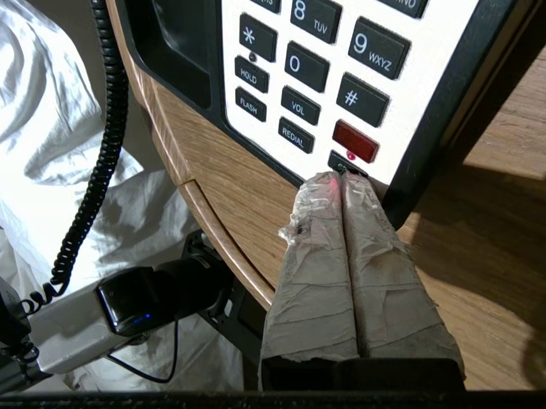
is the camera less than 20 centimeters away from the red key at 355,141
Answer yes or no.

yes

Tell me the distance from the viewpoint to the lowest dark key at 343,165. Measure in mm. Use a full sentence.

The lowest dark key at 343,165 lies at roughly 108 millimeters from the camera.

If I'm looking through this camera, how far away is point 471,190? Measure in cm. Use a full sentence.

Point 471,190 appears at a camera distance of 11.8 centimeters.

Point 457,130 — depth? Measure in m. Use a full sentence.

The camera sees point 457,130 at a depth of 0.088 meters.

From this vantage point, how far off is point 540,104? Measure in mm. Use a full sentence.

Seen from the camera, point 540,104 lies at a depth of 93 millimeters.

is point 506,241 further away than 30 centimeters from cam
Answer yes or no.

no

